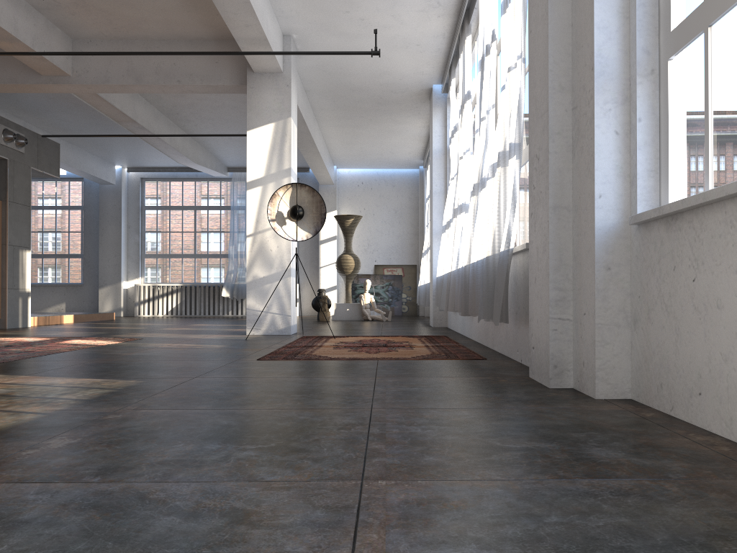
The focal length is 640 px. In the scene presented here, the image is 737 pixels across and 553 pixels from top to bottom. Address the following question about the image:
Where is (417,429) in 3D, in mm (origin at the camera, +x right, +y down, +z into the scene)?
(80, 513, 2351)

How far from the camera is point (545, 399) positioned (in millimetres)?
3046

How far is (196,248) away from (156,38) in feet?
30.3

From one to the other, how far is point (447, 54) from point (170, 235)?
424 inches

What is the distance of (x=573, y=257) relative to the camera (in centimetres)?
340

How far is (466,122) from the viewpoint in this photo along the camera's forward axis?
300 inches

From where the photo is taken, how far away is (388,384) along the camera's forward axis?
3.59m

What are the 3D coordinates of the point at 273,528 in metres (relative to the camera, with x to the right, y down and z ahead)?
(-0.26, 0.50, 1.35)

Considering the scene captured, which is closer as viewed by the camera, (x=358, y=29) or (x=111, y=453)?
(x=111, y=453)

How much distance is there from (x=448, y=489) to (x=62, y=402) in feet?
7.06

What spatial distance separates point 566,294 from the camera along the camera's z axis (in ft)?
11.2

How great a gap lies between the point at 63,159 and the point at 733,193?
48.8 feet

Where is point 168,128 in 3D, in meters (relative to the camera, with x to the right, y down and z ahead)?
(-4.42, -3.15, 12.40)

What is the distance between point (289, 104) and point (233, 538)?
7.81 m

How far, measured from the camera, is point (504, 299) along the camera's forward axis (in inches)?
185

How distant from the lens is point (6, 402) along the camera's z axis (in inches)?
117

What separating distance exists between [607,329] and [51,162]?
11400 millimetres

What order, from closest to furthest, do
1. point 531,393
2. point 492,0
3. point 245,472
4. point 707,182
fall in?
point 245,472
point 707,182
point 531,393
point 492,0

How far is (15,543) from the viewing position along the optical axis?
126 cm

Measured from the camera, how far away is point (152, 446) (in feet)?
6.87

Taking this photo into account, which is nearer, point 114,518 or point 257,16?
point 114,518

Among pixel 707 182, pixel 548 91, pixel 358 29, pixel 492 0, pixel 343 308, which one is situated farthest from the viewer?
pixel 343 308

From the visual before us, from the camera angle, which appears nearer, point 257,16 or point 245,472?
point 245,472
